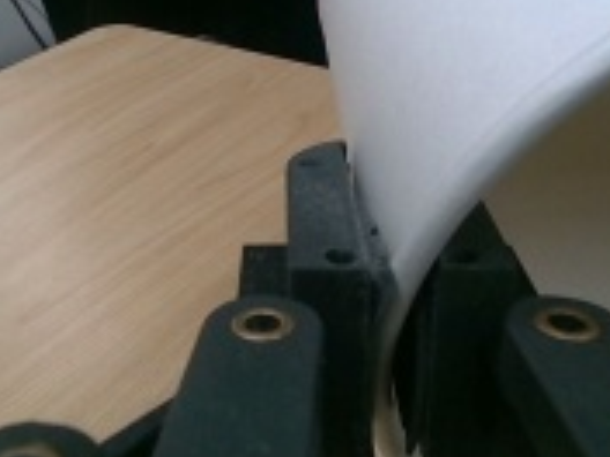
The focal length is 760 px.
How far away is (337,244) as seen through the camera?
0.084 meters

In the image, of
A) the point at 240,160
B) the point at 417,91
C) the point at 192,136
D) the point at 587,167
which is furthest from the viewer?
the point at 192,136

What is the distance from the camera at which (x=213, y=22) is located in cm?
147.9

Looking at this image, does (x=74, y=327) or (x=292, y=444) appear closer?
(x=292, y=444)

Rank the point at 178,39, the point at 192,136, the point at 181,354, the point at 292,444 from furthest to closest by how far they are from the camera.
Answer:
1. the point at 178,39
2. the point at 192,136
3. the point at 181,354
4. the point at 292,444

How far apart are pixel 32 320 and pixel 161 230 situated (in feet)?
0.248

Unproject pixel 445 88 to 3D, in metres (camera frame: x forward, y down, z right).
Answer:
(0.084, -0.016, 0.016)

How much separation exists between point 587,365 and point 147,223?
1.067ft

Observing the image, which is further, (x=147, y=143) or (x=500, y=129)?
(x=147, y=143)

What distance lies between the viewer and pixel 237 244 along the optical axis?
1.172 feet

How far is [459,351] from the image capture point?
0.081m

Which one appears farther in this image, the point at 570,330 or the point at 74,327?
the point at 74,327

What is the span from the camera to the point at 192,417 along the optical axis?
6.2 centimetres

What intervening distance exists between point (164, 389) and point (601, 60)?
0.247 metres

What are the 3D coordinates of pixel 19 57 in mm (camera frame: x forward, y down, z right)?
(1737, -406, -678)

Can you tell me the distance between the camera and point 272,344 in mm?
71

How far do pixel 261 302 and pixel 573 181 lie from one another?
0.122 meters

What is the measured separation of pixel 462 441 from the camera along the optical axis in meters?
0.085

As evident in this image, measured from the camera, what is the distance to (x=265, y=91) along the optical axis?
0.488m

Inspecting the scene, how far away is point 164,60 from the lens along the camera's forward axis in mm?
536

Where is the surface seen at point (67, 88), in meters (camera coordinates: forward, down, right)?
(0.510, -0.097, -0.164)

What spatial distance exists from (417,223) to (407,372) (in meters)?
0.018
